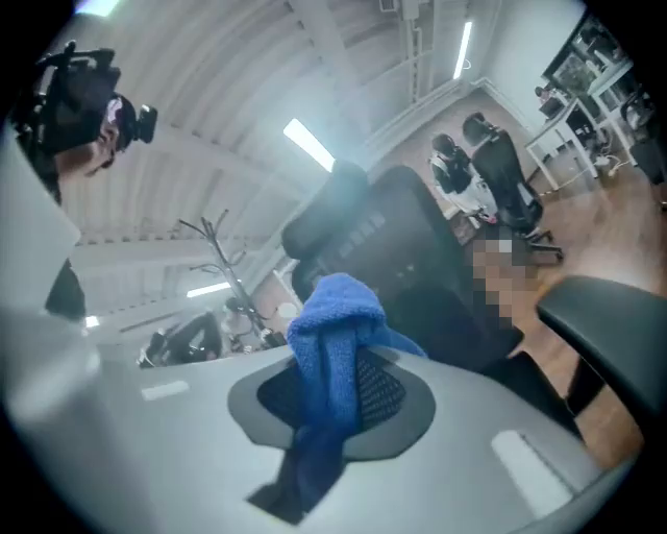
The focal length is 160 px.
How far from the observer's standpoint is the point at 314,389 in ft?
0.266

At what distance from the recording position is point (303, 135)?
1291 millimetres

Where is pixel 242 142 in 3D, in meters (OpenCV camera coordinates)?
(-1.069, -1.421, 1.382)

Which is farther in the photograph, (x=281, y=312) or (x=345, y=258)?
(x=281, y=312)

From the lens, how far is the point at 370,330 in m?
0.094

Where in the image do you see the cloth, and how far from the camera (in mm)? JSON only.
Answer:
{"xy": [331, 349], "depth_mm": 87}

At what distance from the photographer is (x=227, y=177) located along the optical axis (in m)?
1.616

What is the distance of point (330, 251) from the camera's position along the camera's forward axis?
0.450 meters

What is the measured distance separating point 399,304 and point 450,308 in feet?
0.356

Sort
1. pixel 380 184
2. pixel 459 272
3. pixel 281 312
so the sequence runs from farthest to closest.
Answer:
pixel 281 312
pixel 380 184
pixel 459 272

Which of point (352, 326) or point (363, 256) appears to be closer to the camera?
point (352, 326)

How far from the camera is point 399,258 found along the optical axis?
0.334 metres

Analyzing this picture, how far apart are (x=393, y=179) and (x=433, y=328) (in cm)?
34.0

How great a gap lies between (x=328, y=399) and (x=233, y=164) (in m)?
2.106

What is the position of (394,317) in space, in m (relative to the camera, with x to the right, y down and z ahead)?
(0.137, 0.120, 0.339)

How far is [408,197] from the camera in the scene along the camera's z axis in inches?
12.22

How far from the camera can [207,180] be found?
145.3cm

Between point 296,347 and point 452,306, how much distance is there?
320 millimetres
